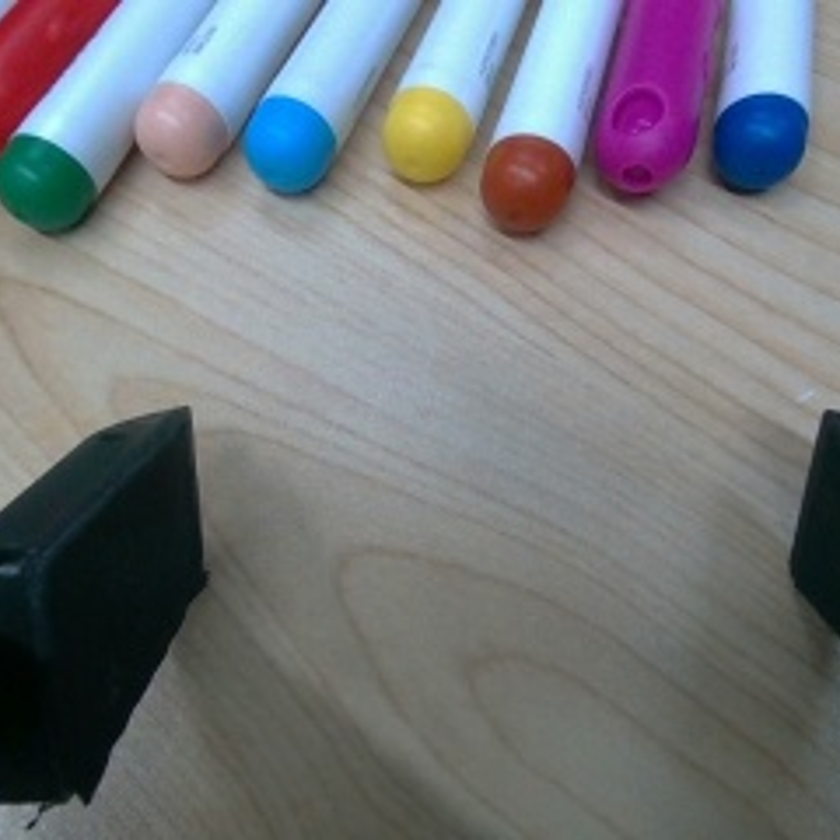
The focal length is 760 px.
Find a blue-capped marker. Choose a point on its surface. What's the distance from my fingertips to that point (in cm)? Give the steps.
Where the fingertips would meet: at (482, 463), depth ≈ 11.2 cm
Blue-capped marker: at (761, 131), depth ≈ 12.3 cm
Ahead = object depth − fingertip depth = 12.3 − 11.2 = 1.1 cm
Right of the fingertips ≈ 4.6 cm
Down from the fingertips ≈ -5.3 cm
Straight-line distance = √(ahead² + right² + down²) = √(1.1² + 4.6² + (-5.3)²) = 7.1 cm
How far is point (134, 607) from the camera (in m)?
0.074
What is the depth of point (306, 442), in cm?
11.1
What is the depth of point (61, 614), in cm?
6.1
